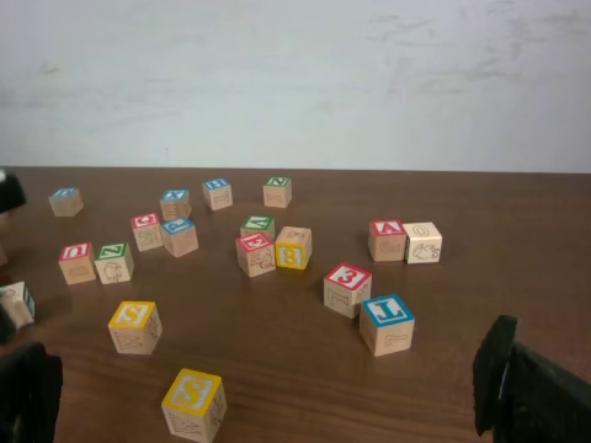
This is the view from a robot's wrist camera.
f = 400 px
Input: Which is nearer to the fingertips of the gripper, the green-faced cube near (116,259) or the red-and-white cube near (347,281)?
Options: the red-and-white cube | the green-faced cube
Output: the red-and-white cube
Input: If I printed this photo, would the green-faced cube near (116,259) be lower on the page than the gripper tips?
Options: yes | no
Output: no
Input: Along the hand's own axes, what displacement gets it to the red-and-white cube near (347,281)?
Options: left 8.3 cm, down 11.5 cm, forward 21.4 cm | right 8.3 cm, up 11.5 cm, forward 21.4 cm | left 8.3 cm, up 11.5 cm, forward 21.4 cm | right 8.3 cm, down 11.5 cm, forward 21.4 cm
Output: right 8.3 cm, down 11.5 cm, forward 21.4 cm
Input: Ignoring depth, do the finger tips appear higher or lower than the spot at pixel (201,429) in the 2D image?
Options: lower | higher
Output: higher
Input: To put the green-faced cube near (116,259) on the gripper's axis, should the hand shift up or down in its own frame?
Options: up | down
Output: down
